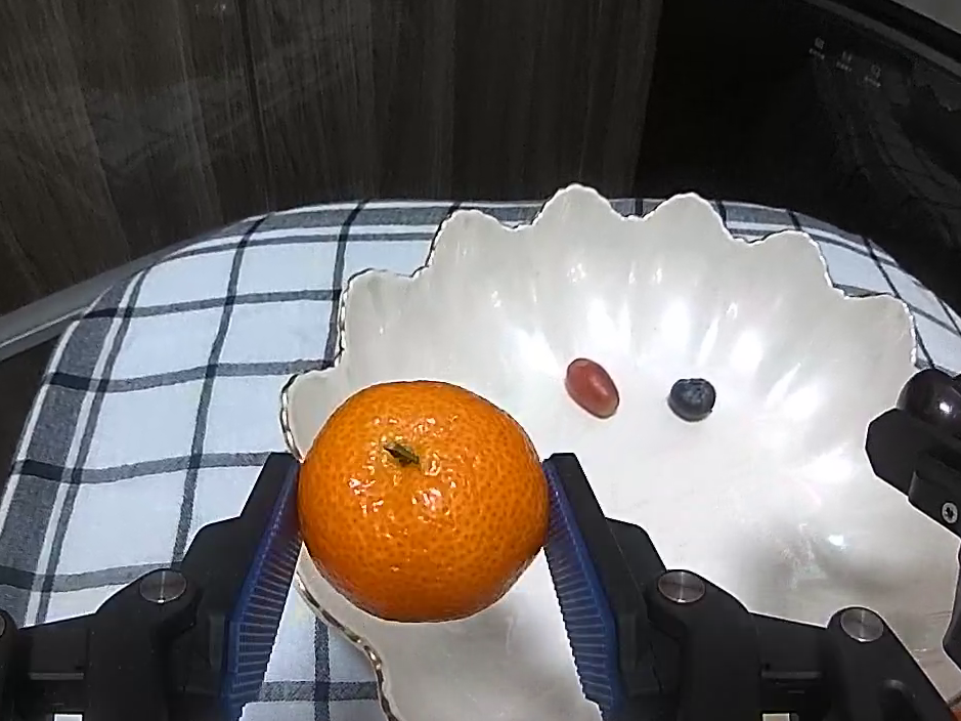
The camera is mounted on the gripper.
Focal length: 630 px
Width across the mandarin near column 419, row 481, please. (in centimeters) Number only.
4.2
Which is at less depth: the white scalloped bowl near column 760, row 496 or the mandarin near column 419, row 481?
mandarin
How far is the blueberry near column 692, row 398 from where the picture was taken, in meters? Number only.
0.271
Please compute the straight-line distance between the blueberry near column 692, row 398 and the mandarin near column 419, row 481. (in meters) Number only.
0.217
